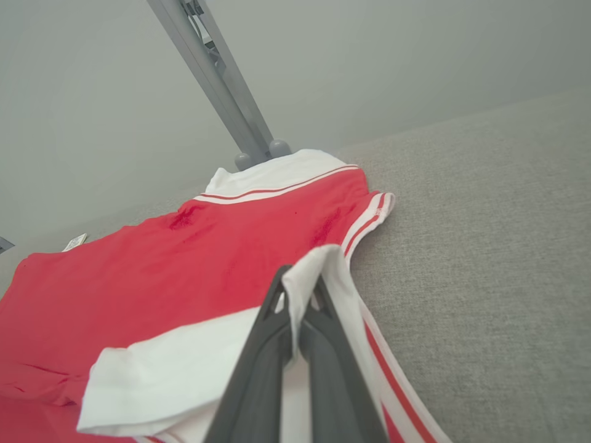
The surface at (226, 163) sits 64.0 cm from the camera.
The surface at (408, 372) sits 13.3 cm from the camera.
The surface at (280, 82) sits 50.0 cm from the camera.
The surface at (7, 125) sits 62.9 cm from the camera.
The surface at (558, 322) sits 12.5 cm from the camera.
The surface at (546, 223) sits 15.7 cm from the camera.
